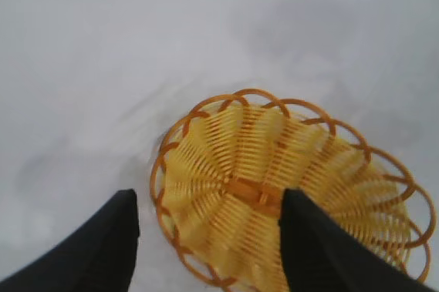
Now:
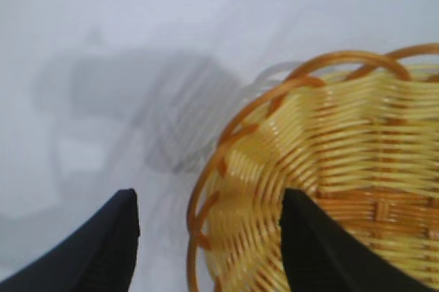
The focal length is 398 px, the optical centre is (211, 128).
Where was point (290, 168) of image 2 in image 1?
[218, 155]
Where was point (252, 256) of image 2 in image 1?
[184, 196]
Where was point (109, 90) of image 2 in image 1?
[130, 86]
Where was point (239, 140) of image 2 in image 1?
[199, 119]
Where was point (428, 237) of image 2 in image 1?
hidden
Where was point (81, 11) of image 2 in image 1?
[131, 39]
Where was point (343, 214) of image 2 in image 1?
[242, 193]
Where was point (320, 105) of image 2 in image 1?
[245, 120]
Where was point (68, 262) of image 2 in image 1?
on the gripper
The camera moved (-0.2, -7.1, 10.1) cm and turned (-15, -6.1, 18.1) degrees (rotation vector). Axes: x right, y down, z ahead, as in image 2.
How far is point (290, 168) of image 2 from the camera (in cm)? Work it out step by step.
In image 1: (218, 155)
Lens distortion: small
Without the rotation = (218, 155) rotated by (15, 6.1, -18.1) degrees = (252, 41)
Parallax in y = 41 - 168 = -127 px
Pixels from centre = 41 - 128 = -87 px
Depth = (focal length * move down - pixels from centre * move ahead) / parallax = (398 * (-7.1) - (-87) * 10.1) / (-127) = (-2825.8 - (-878.7)) / (-127) = -1947.1 / (-127) = 15.3 cm
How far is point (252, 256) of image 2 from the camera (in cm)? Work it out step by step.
In image 1: (184, 196)
Lens distortion: small
Without the rotation = (184, 196) rotated by (15, 6.1, -18.1) degrees = (232, 91)
Parallax in y = 91 - 256 = -165 px
Pixels from centre = 91 - 128 = -37 px
Depth = (focal length * move down - pixels from centre * move ahead) / parallax = (398 * (-7.1) - (-37) * 10.1) / (-165) = (-2825.8 - (-373.7)) / (-165) = -2452.1 / (-165) = 14.9 cm
